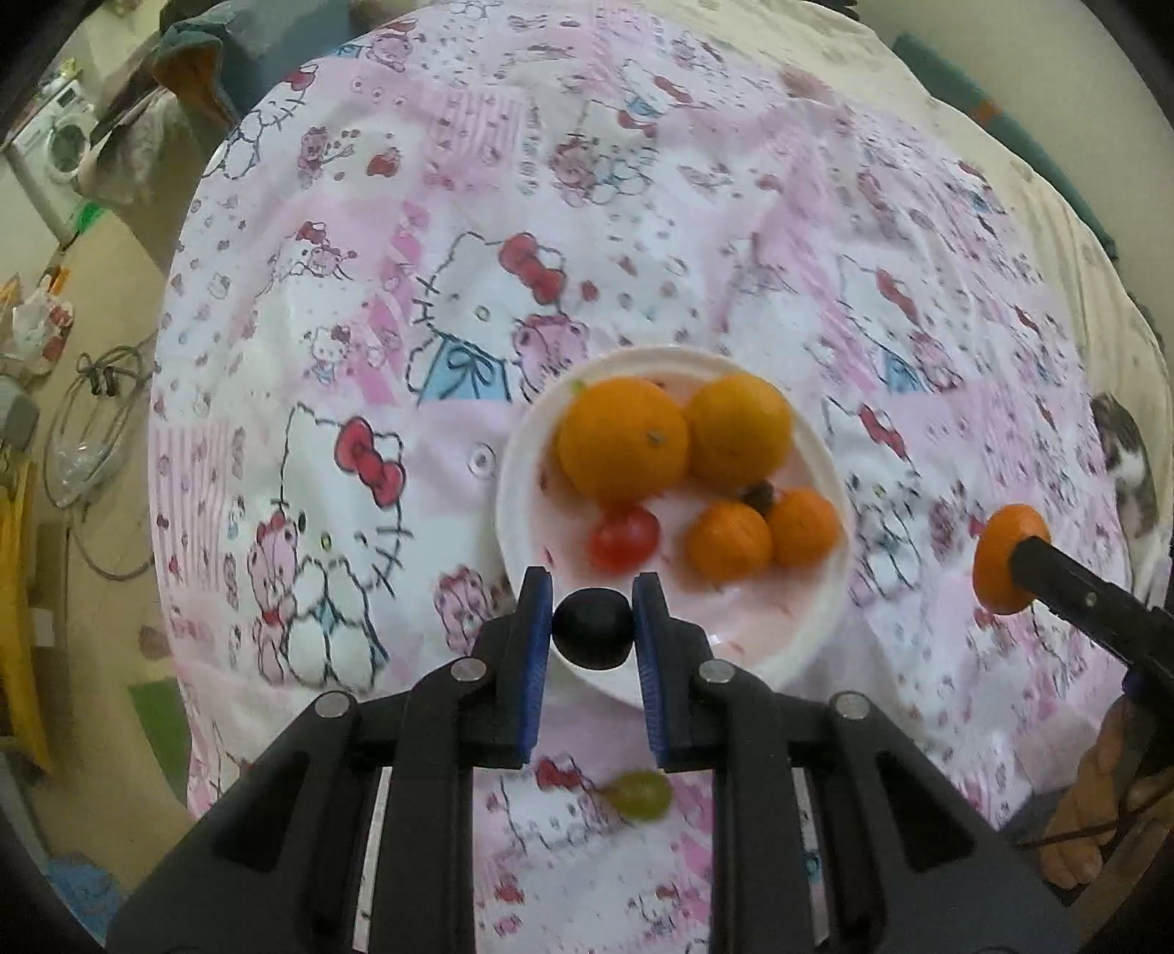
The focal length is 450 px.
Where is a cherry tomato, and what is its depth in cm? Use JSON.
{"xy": [625, 538], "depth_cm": 20.7}
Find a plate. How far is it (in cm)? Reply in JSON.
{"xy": [768, 624], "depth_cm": 22.1}
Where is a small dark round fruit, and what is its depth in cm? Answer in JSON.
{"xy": [593, 630], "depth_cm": 10.4}
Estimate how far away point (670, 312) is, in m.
0.266
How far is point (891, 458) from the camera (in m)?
0.259
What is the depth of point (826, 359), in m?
0.280
